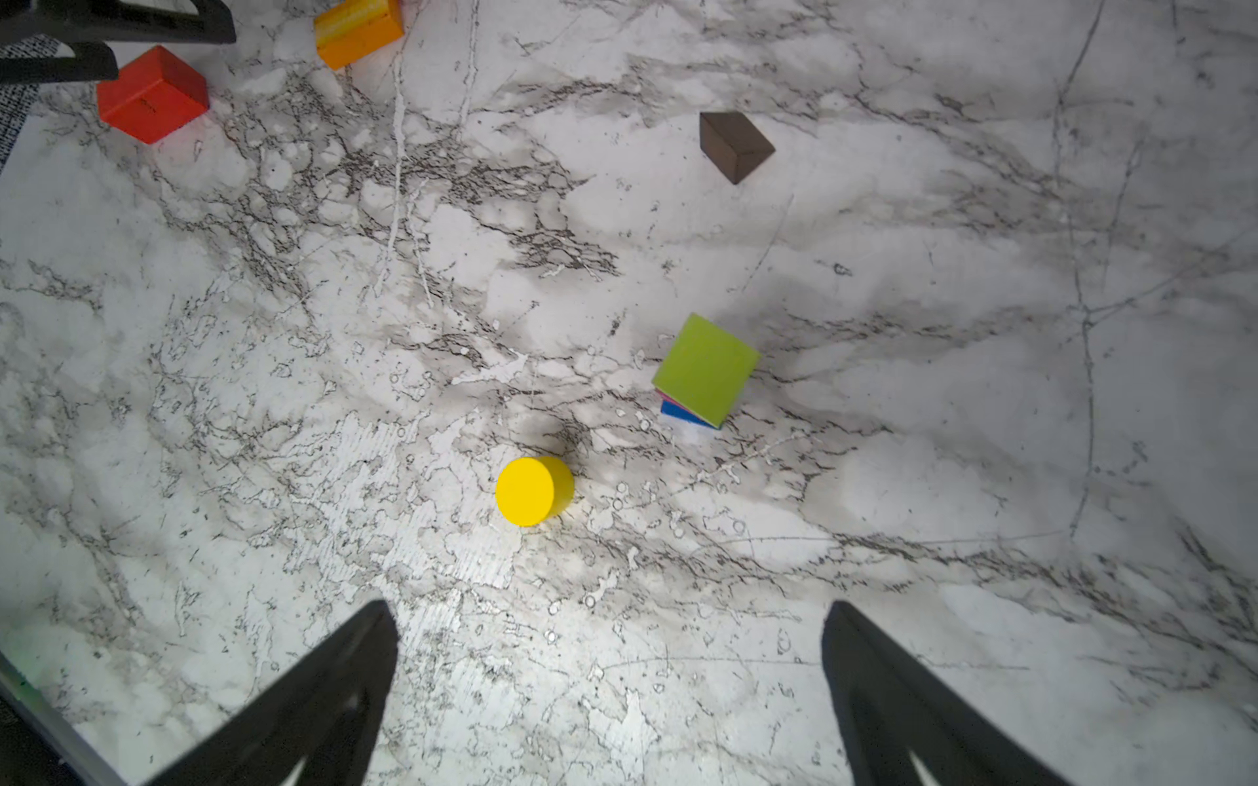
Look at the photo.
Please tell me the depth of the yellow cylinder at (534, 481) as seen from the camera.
205 mm.

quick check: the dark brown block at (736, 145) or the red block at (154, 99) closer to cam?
The dark brown block.

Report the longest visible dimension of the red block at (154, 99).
69 mm.

